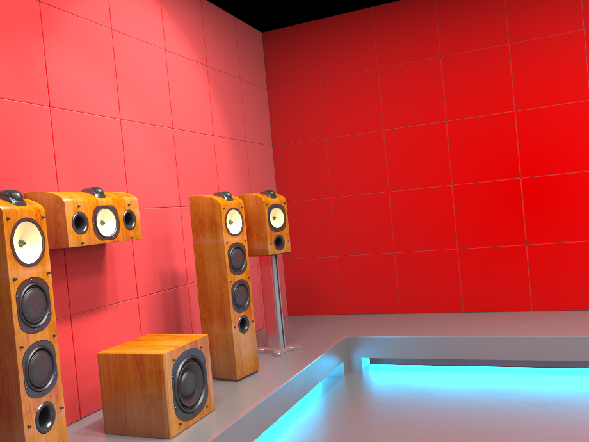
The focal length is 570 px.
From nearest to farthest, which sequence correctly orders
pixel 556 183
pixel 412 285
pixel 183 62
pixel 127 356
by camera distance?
pixel 127 356 < pixel 183 62 < pixel 556 183 < pixel 412 285

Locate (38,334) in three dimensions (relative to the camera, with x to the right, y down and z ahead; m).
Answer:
(-0.84, 0.37, 1.86)

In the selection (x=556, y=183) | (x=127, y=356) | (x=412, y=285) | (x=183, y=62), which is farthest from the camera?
(x=412, y=285)

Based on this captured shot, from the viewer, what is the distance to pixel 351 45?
15.4 feet

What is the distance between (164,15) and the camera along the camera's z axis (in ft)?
11.9

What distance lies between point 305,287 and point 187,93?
2000 mm

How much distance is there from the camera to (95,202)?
260cm

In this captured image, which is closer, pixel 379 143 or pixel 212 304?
pixel 212 304

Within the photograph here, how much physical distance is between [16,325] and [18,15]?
1.55m

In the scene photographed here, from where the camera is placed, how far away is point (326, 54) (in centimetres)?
477

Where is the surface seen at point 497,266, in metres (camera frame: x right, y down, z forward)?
(1.55, 0.35, 4.32)

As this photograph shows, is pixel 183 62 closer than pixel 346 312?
Yes

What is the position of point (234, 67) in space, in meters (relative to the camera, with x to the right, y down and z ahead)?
(-0.47, -1.20, 4.46)

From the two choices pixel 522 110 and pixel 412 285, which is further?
pixel 412 285

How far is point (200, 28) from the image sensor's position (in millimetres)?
4036

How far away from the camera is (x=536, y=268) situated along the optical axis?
166 inches

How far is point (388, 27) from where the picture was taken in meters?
4.56

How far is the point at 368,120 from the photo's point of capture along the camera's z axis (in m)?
4.66

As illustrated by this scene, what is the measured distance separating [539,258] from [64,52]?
3.44 metres

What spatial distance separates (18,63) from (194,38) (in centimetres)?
160

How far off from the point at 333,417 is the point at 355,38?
9.90ft

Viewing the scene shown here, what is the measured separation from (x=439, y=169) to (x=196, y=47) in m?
2.05

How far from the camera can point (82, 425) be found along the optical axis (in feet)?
8.66
